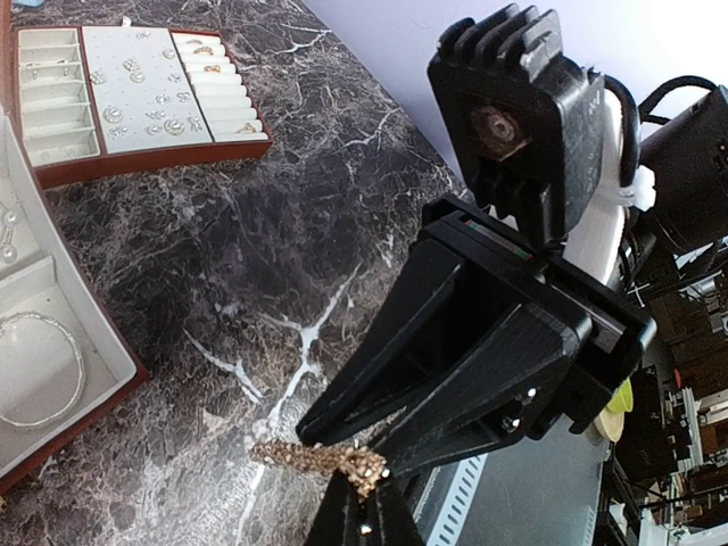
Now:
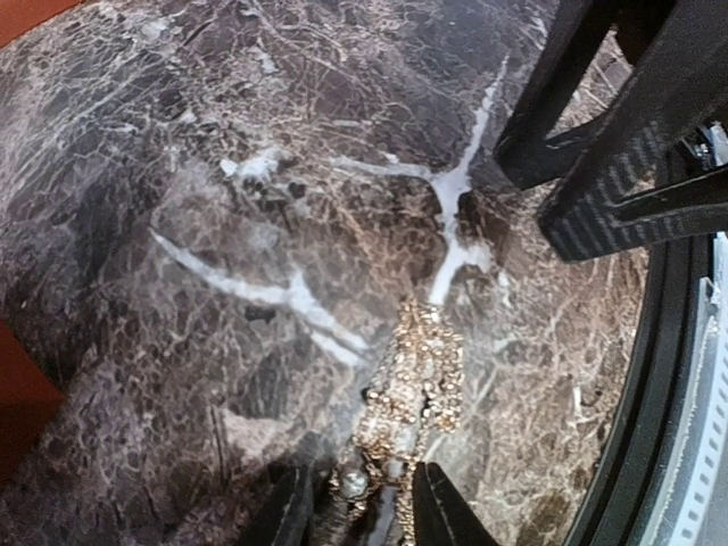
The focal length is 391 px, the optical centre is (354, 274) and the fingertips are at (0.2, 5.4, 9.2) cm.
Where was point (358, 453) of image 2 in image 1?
[252, 439]
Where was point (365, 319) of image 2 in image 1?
[263, 385]
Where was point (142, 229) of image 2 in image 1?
[179, 325]
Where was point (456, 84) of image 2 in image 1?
[325, 282]
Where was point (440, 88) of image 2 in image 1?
[316, 283]
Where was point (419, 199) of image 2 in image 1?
[293, 339]
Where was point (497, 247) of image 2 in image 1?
[325, 366]
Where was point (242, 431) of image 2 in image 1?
[209, 419]
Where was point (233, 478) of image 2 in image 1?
[202, 439]
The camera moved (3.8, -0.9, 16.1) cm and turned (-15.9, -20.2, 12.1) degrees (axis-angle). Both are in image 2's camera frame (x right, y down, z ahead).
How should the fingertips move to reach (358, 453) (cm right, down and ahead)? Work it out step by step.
In image 1: (252, 439)
Lens distortion: too large to triangulate
Estimated depth ≈ 10.3 cm
Right of the camera ≈ 0.1 cm
Down from the camera ≈ 5.1 cm
From the fingertips = (right, down, depth) - fingertips = (0.1, 5.1, 10.3) - (0.2, 5.4, 9.2) = (-0.1, -0.3, 1.1) cm
If I closed now, would that point be between the fingertips? maybe
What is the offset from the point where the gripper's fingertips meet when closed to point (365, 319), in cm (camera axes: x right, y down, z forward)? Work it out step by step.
In image 1: (263, 385)
Lens distortion: too large to triangulate
Estimated depth ≈ 11.4 cm
Right of the camera = (x - centre x) · depth / focal length = (365 - 354) · 11.4 / 391 = 0.3 cm
Down from the camera = (y - centre y) · depth / focal length = (319 - 274) · 11.4 / 391 = 1.3 cm
From the fingertips = (right, down, depth) - fingertips = (0.3, 1.3, 11.4) - (0.2, 5.4, 9.2) = (0.1, -4.1, 2.2) cm
If I closed now, would that point be between the fingertips? no
